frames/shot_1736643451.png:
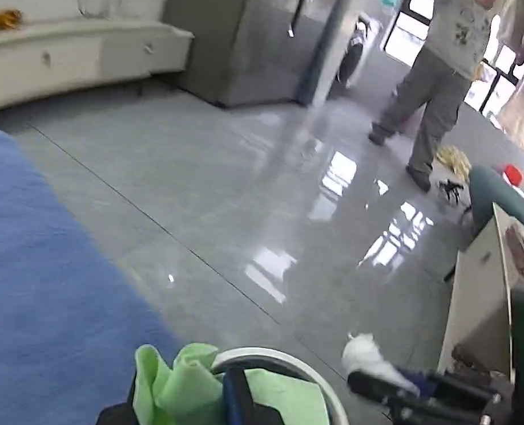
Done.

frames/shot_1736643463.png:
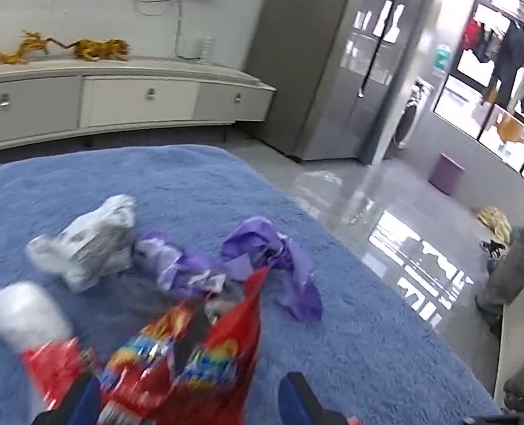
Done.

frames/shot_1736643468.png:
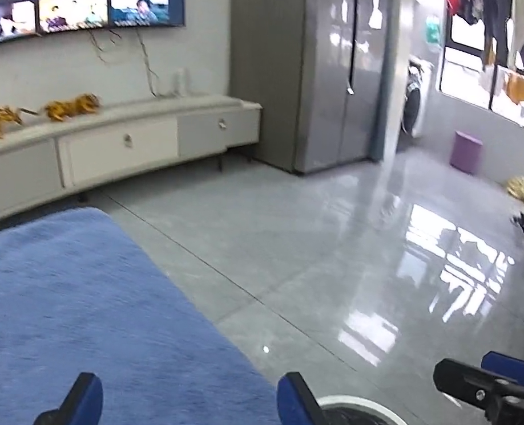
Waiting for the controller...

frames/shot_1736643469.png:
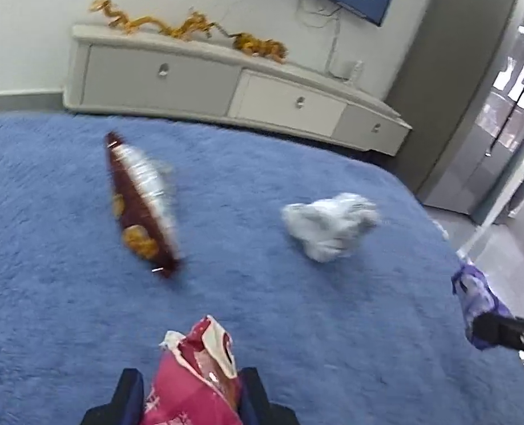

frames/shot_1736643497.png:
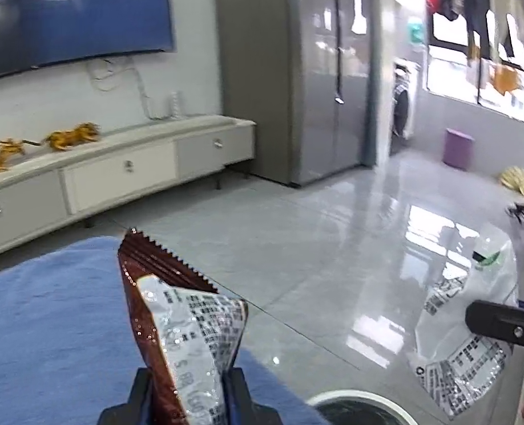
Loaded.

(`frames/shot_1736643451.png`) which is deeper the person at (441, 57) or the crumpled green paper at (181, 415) person
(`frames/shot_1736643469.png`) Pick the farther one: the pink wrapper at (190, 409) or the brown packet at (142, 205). brown packet
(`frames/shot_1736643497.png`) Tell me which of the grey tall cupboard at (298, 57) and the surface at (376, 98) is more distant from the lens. surface at (376, 98)
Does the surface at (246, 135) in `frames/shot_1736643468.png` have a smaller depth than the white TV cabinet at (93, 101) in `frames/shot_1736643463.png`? No.
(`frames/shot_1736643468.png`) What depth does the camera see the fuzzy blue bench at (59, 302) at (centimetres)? 27.9
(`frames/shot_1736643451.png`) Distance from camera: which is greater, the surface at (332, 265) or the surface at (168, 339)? surface at (332, 265)
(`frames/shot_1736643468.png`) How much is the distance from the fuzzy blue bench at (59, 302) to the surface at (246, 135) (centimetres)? 184.7
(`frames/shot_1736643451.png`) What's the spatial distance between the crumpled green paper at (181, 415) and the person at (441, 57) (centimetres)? 223.2
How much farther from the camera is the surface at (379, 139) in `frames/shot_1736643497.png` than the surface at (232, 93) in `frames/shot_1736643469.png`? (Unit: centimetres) 126.4
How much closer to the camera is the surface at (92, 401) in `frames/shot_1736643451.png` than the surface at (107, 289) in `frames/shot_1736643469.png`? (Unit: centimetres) 3.7
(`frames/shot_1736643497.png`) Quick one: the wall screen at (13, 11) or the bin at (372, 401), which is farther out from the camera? wall screen
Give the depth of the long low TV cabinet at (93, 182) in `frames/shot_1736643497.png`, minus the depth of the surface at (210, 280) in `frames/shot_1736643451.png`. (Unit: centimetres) 53.3
